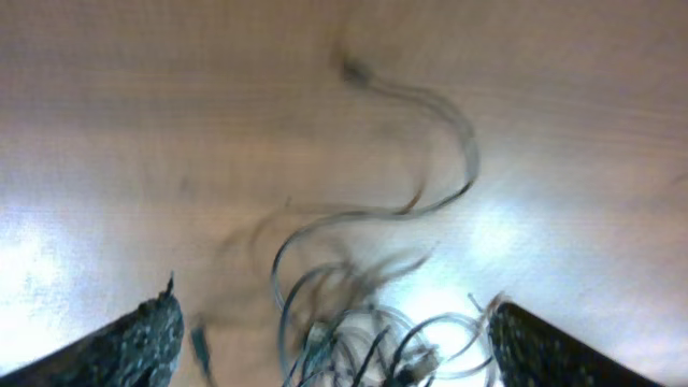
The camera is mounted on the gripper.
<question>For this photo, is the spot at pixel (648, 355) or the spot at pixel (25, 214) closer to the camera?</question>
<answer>The nearer one is the spot at pixel (25, 214).</answer>
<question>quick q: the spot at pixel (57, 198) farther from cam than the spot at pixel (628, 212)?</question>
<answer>No</answer>
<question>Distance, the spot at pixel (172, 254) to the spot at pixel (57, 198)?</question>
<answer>Approximately 77 mm.</answer>
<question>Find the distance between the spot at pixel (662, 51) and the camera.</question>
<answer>271 mm.</answer>
